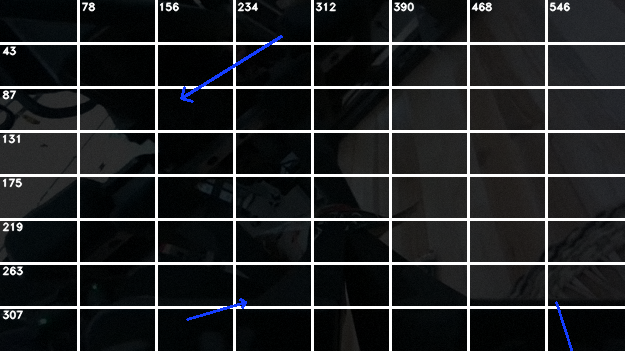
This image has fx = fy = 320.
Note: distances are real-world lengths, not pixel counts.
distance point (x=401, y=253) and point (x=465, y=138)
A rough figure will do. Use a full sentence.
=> The Euclidean distance from point (x=401, y=253) to point (x=465, y=138) measures 0.17 m.
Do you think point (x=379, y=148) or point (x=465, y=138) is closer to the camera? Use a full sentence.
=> Comparing point (x=379, y=148) with point (x=465, y=138), the nearer to the camera is point (x=465, y=138).
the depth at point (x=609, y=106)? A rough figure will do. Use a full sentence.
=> In camera coordinates, point (x=609, y=106) has a depth of 0.28 m.
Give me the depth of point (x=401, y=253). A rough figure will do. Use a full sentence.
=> The camera is separated from point (x=401, y=253) by 0.43 m.
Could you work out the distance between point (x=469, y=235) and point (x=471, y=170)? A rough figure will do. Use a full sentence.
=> The real-world distance between point (x=469, y=235) and point (x=471, y=170) is approximately 0.08 m.
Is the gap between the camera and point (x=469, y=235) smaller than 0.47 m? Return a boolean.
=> true
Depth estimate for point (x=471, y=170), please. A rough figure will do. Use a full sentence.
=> The distance between the lens and point (x=471, y=170) is 0.39 m.
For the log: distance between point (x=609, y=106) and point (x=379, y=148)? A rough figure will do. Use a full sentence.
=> The segment joining point (x=609, y=106) and point (x=379, y=148) has a length of 0.35 m.
